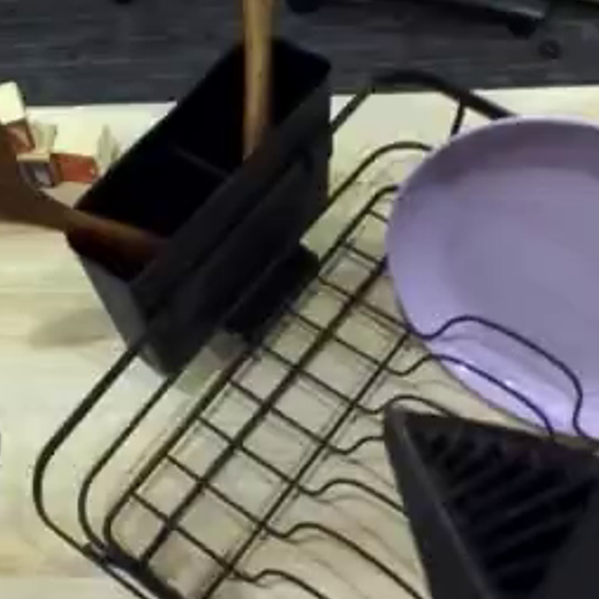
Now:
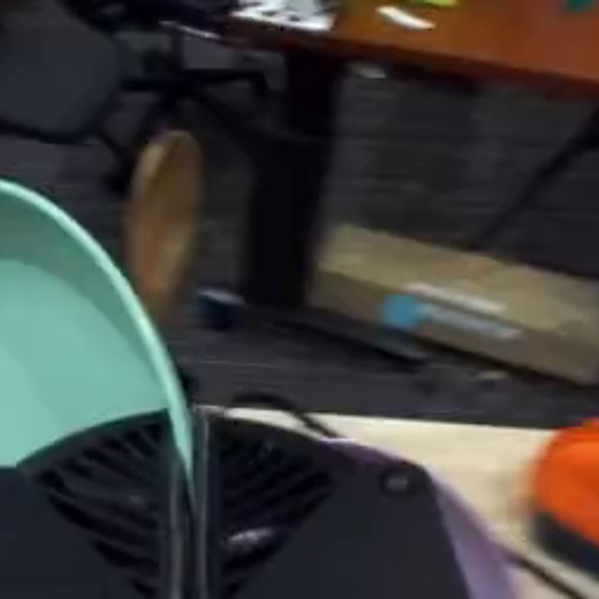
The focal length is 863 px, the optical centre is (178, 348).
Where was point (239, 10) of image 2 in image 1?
out of view
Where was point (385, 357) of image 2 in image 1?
[498, 20]
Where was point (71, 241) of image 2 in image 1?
out of view
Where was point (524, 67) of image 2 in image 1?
out of view
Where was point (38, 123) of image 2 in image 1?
out of view
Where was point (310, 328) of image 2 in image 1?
out of view
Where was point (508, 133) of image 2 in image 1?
out of view
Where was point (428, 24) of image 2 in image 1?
out of view
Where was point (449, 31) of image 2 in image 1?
out of view
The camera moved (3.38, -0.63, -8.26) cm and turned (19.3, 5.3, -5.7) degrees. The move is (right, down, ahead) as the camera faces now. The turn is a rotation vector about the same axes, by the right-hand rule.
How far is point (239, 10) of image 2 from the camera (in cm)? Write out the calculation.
Match in image 1: out of view, so can't triangulate
Depth by eye ~ 147.9 cm
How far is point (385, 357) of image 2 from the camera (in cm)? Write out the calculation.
Match in image 1: (498, 20)
Lens distortion: small
Corrected for the turn = (498, 20) rotated by (-19.3, -5.3, 5.7) degrees = (408, 356)
Disparity in x = 408 - 385 = 23 px
Pixels from centre = 408 - 178 = 230 px
Depth = (focal length * move right - pixels from centre * move ahead) / disparity = (863 * 3.38 - 230 * (-8.26)) / 23 = (2916.94 - (-1899.8)) / 23 = 4816.74 / 23 = 209.4 cm
